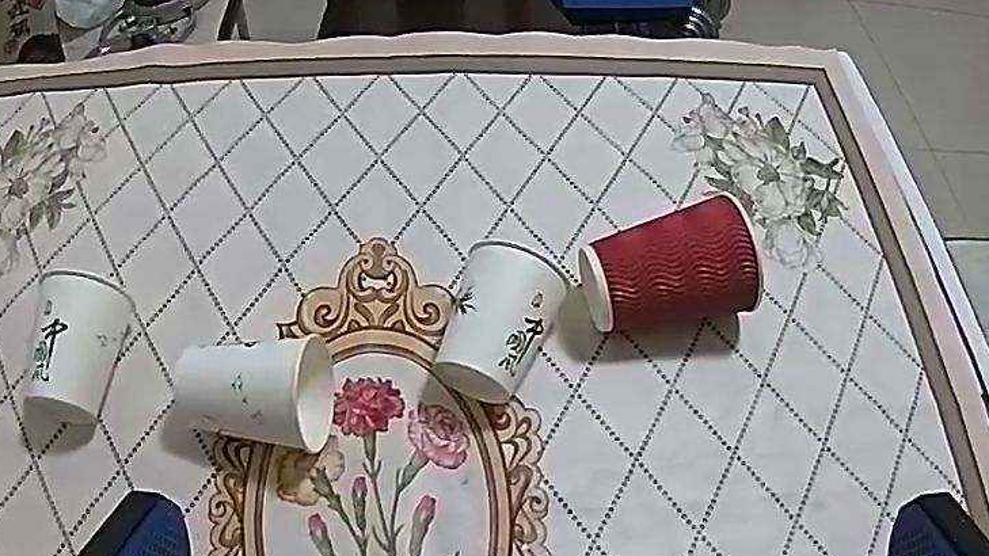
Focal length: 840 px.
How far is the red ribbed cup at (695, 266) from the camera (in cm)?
56.5
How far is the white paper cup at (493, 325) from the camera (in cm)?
53.4
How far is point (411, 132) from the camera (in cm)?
68.7
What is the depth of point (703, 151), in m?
0.707
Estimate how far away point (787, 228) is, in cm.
66.4
